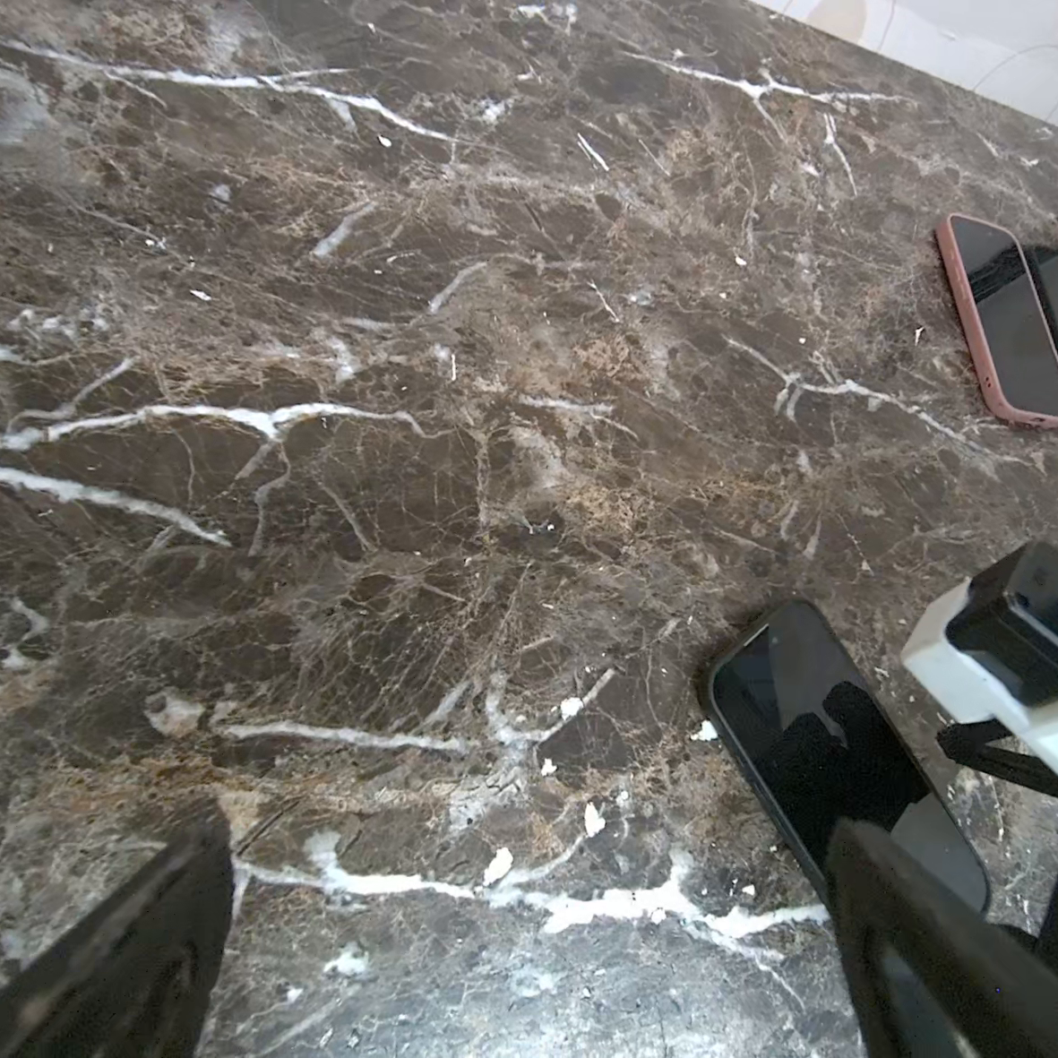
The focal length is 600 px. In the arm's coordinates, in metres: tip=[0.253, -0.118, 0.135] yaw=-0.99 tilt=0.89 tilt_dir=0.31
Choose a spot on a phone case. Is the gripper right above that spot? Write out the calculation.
Phone case: at (745, 764)
Going straight down, the gripper lands at: (406, 822)
Offset right in the picture ~ 0.137 m
Offset up in the picture ~ 0.017 m
Picture right, in the arm's axes = (cos(yaw), sin(yaw)) = (cos(-0.99), sin(-0.99)) = (0.549, -0.836)
Picture up, in the arm's axes = (-sin(yaw), cos(yaw)) = (0.836, 0.549)
Move = offset right * picture right + offset up * picture up = 0.137 * (0.549, -0.836) + 0.017 * (0.836, 0.549) = (0.089, -0.105) m
New position = tip + move = (0.253, -0.118) + (0.089, -0.105) = (0.342, -0.223) m
Length of the move = sqrt(0.089**2 + (-0.105)**2) = 0.138 m
Lined up (within 0.02 m)? 0.138 >= 0.02, so no
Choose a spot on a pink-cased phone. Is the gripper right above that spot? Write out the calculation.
Pink-cased phone: at (1002, 406)
Going straight down, the gripper lands at: (406, 822)
Offset right in the picture ~ 0.359 m
Offset up in the picture ~ 0.217 m
Picture right, in the arm's axes = (cos(yaw), sin(yaw)) = (cos(-0.99), sin(-0.99)) = (0.549, -0.836)
Picture up, in the arm's axes = (-sin(yaw), cos(yaw)) = (0.836, 0.549)
Move = offset right * picture right + offset up * picture up = 0.359 * (0.549, -0.836) + 0.217 * (0.836, 0.549) = (0.379, -0.181) m
New position = tip + move = (0.253, -0.118) + (0.379, -0.181) = (0.632, -0.299) m
Length of the move = sqrt(0.379**2 + (-0.181)**2) = 0.420 m
Lined up (within 0.02 m)? 0.420 >= 0.02, so no
